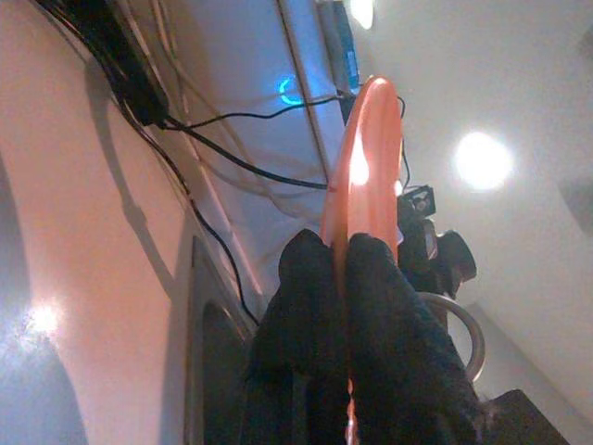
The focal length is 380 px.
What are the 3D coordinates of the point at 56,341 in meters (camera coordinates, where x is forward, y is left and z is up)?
(0.168, 0.110, -0.053)

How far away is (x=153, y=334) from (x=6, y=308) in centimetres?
13.4

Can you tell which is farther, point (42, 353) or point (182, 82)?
point (182, 82)

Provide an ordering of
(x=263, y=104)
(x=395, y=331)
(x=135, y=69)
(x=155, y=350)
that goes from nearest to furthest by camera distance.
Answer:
(x=395, y=331), (x=155, y=350), (x=135, y=69), (x=263, y=104)

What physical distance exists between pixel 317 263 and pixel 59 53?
0.304 meters

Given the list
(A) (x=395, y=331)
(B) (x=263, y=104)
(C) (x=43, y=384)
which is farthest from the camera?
(B) (x=263, y=104)

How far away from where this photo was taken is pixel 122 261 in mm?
266

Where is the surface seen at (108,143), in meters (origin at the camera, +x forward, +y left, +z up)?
(0.315, 0.162, 0.068)

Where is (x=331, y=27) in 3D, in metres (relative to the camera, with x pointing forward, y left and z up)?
(0.430, -0.036, 0.227)

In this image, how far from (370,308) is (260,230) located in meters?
0.543

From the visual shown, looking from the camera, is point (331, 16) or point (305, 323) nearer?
point (305, 323)

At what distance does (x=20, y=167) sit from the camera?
0.608 ft

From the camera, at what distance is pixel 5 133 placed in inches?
7.18

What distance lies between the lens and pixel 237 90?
1.543 ft

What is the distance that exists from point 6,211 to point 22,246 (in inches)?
0.65

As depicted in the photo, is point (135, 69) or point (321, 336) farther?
point (135, 69)

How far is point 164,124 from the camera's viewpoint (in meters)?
0.449

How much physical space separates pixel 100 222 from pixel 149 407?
12.4 cm

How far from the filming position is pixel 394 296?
0.231 feet

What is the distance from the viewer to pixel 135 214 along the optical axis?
1.047 feet

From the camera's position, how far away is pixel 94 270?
0.221 m

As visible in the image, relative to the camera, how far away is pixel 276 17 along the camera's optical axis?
43.1 centimetres

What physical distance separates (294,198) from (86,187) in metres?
0.355
